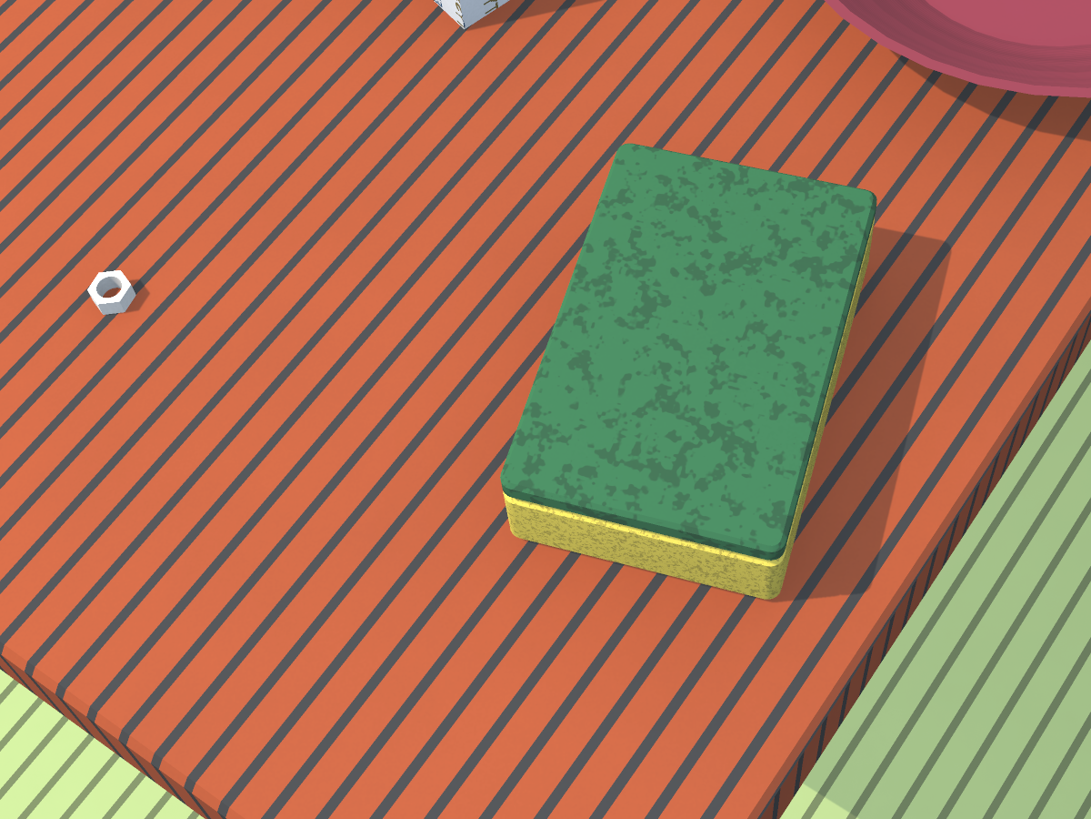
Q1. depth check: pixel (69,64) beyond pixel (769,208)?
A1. yep

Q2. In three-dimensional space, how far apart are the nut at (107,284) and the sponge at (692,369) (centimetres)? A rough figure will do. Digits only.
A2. 16

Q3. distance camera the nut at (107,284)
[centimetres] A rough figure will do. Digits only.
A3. 46

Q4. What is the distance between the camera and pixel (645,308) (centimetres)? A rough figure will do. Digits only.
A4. 41

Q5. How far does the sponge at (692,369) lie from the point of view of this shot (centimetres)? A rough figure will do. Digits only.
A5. 40

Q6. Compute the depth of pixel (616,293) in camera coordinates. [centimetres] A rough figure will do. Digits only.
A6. 41

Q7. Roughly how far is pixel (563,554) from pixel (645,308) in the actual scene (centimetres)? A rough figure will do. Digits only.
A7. 6

